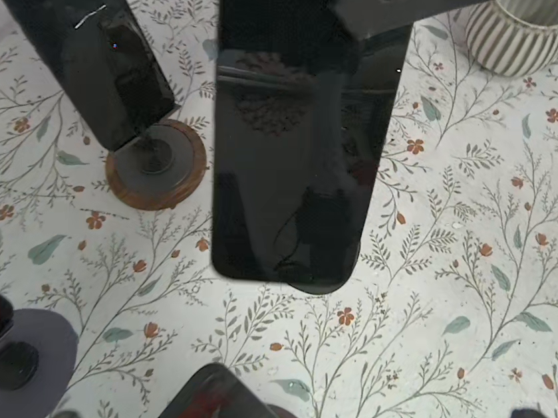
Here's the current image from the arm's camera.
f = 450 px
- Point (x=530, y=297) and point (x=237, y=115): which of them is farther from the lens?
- Point (x=530, y=297), I'd say.
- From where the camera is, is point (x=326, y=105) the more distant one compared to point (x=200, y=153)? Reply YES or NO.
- NO.
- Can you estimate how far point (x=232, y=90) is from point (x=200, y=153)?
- About 26.6 centimetres apart.
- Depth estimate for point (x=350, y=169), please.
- It's roughly 19.2 centimetres from the lens.
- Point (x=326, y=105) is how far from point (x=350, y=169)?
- Roughly 3.0 centimetres in a straight line.
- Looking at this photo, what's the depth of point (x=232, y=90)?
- Somewhere near 17.6 centimetres.
